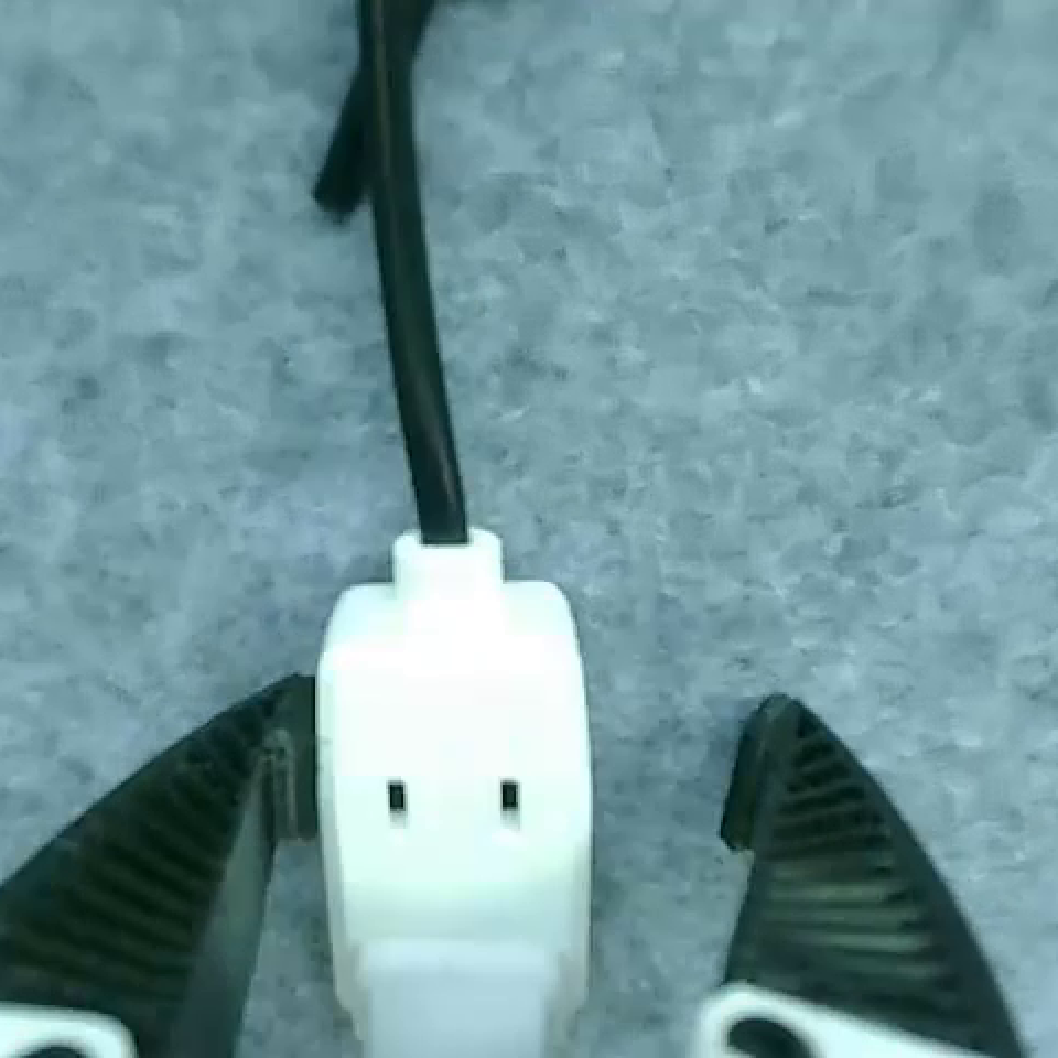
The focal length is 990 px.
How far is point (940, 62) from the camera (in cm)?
10.9
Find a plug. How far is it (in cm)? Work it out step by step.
Location: (452, 710)
Edge pixels: (318, 793), (591, 793)
Apparent size = 591 − 318 = 273 px
True size ≈ 3.0 cm
Depth = focal length × true size / apparent size = 990 × 3.0 / 273 = 10.9 cm
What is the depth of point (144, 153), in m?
0.12
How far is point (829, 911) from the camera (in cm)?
9.0
